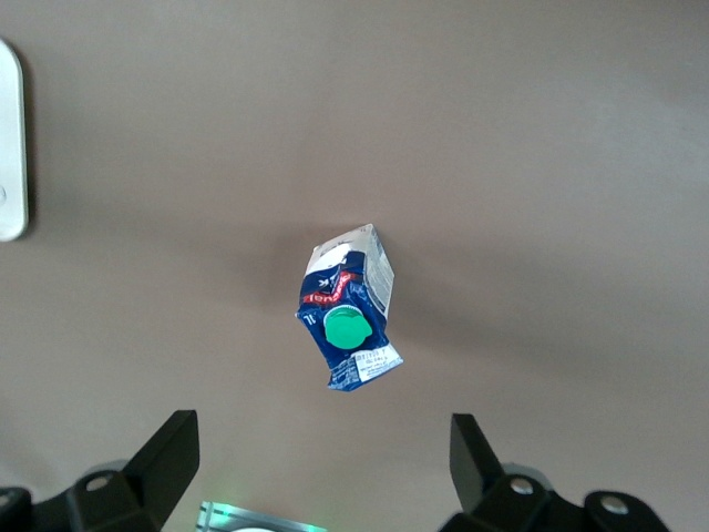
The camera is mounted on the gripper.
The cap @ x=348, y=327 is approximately 3.4 centimeters in width.
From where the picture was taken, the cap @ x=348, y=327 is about 31.5 centimeters away.
